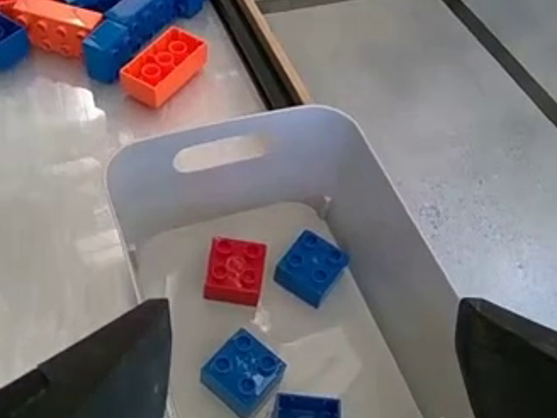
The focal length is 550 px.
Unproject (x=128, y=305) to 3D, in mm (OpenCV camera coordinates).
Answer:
(-87, 55, 313)

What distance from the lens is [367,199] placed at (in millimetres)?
301

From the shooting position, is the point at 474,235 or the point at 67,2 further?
the point at 474,235

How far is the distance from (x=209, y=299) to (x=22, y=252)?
0.12 m

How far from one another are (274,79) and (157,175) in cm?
16.1

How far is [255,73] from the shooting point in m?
0.43

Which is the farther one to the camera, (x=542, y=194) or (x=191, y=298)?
(x=542, y=194)

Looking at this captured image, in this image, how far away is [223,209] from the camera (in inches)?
13.48

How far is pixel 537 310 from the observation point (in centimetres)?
129.0

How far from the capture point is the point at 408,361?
0.960 feet

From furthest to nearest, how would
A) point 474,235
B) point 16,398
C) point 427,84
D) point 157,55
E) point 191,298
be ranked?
point 427,84, point 474,235, point 157,55, point 191,298, point 16,398

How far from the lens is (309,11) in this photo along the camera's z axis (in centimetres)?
185.0

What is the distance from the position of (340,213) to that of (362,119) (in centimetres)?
129.4

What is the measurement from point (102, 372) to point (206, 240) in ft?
0.88

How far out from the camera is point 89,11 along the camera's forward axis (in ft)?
1.34

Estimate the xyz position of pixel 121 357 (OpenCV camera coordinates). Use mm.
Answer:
(-23, 22, 78)

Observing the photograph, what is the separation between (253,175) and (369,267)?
0.09m

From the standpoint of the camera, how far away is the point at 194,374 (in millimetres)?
291

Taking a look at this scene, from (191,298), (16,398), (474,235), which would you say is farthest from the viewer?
(474,235)

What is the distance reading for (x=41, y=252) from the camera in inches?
12.83

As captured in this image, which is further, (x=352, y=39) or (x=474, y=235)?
(x=352, y=39)

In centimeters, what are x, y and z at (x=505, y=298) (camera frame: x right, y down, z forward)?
(52.8, 20.9, 129.9)

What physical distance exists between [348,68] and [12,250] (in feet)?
4.91
